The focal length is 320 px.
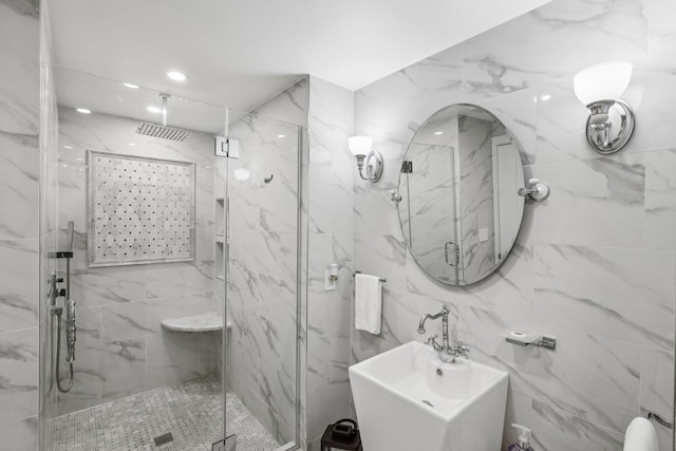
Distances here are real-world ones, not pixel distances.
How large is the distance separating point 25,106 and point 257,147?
1.05 metres

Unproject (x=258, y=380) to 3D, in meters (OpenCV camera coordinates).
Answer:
(-0.52, 1.01, 2.09)

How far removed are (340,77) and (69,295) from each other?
193 centimetres

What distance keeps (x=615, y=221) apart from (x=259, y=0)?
1726mm

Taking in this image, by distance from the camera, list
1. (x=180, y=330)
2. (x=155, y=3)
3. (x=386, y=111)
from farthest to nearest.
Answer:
1. (x=386, y=111)
2. (x=180, y=330)
3. (x=155, y=3)

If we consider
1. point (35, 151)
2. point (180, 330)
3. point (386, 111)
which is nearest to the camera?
point (35, 151)

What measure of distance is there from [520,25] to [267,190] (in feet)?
5.25

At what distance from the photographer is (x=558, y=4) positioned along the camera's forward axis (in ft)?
4.53

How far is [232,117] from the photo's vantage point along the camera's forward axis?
1.90 metres

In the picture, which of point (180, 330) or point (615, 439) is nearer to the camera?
point (615, 439)

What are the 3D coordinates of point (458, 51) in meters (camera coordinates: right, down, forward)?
(0.66, -0.95, 1.74)

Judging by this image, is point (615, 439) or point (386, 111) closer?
point (615, 439)

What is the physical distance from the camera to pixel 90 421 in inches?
59.6

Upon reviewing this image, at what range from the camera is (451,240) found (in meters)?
1.76

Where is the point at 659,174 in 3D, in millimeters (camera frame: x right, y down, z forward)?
(1143, -180, 1138)

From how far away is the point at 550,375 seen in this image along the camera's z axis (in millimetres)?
1388

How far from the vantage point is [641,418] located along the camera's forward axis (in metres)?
1.04

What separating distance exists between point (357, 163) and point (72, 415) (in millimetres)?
2014

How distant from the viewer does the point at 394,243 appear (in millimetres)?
2088

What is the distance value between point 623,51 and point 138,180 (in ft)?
7.10

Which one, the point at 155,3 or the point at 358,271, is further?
the point at 358,271

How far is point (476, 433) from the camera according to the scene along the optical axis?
4.40ft

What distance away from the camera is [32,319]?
1.21 meters
